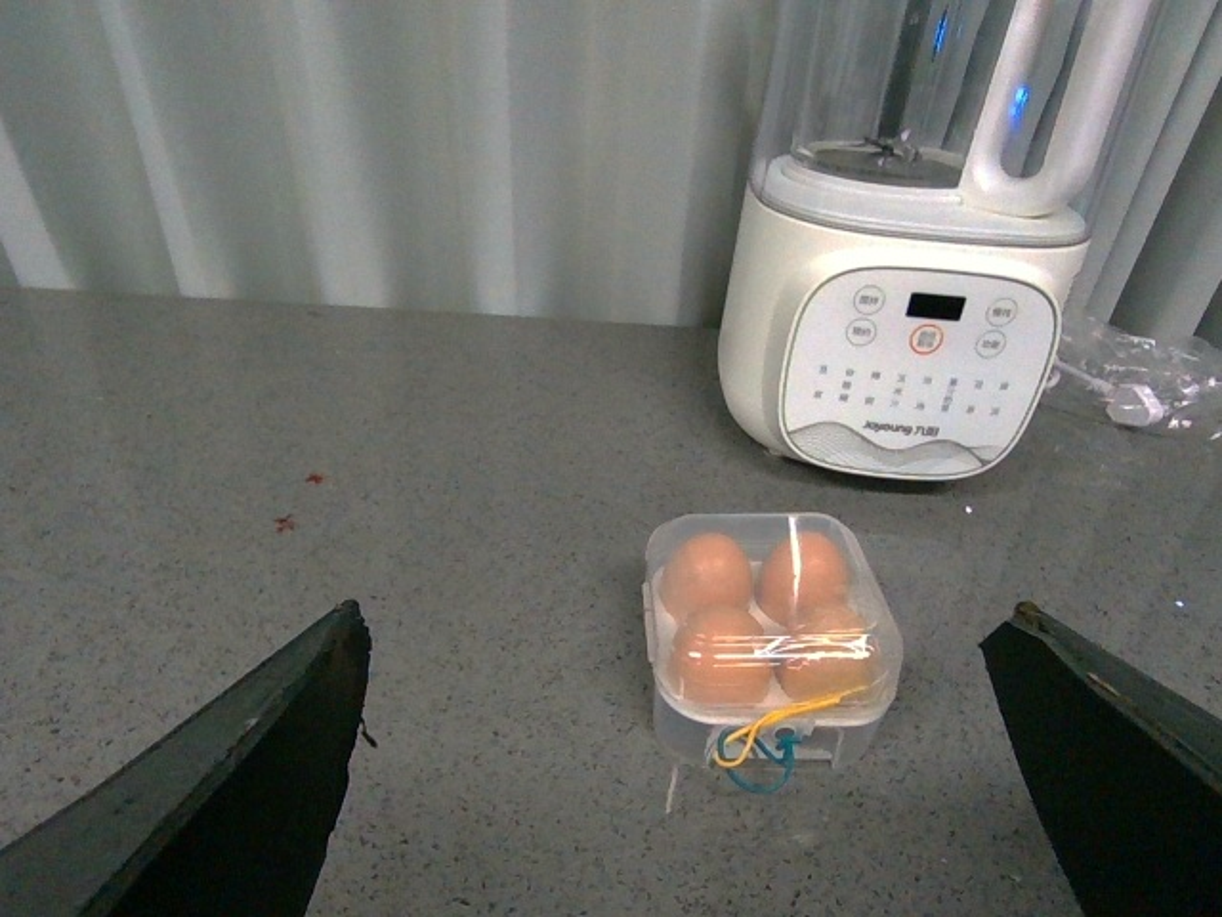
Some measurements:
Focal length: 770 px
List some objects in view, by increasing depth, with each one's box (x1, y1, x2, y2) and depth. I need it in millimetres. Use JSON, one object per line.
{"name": "brown egg", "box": [775, 604, 878, 701], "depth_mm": 289}
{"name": "brown egg", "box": [668, 608, 773, 705], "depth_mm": 294}
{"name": "yellow rubber band", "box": [712, 686, 869, 768], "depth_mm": 299}
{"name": "blue rubber band", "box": [718, 728, 802, 795], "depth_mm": 306}
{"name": "clear plastic egg container", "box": [643, 514, 903, 766], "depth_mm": 310}
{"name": "brown egg", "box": [756, 533, 850, 627], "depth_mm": 328}
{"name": "brown egg", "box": [661, 533, 752, 621], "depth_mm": 337}
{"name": "white blender", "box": [720, 0, 1151, 480], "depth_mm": 413}
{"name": "clear plastic bag", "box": [1044, 315, 1222, 441], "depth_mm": 592}

